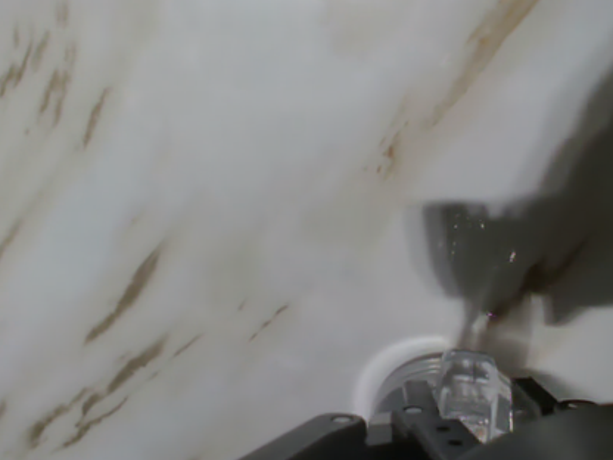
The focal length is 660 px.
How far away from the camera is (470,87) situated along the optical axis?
0.247 metres

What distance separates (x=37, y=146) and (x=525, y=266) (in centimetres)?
21.4

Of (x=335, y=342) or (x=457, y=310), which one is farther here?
(x=335, y=342)

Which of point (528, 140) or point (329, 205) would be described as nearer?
point (528, 140)

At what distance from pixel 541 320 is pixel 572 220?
0.158ft

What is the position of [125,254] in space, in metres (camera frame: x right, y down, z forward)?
(-0.082, 0.011, 0.312)

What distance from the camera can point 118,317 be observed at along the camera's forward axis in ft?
1.077

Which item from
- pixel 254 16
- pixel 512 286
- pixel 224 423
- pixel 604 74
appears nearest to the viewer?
pixel 604 74

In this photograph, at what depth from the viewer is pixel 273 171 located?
10.99 inches

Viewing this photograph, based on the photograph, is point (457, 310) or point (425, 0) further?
point (457, 310)

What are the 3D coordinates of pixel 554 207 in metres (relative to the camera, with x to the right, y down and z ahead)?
(0.099, -0.009, 0.259)

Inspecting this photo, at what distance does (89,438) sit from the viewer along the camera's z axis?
0.366 m

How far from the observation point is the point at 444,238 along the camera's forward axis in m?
0.274

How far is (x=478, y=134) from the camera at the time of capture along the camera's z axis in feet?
0.833

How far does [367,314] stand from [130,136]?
0.127 metres

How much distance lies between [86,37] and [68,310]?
5.20 inches

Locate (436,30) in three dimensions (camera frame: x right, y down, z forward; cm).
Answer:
(4.8, -7.3, 24.2)

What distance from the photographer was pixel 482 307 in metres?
0.284

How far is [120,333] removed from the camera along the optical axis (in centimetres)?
33.2

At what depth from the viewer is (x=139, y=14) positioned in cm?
26.5

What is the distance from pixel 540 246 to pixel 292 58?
0.125 m

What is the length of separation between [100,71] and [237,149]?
0.204ft

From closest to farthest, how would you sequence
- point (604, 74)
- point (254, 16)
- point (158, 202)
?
point (604, 74), point (254, 16), point (158, 202)
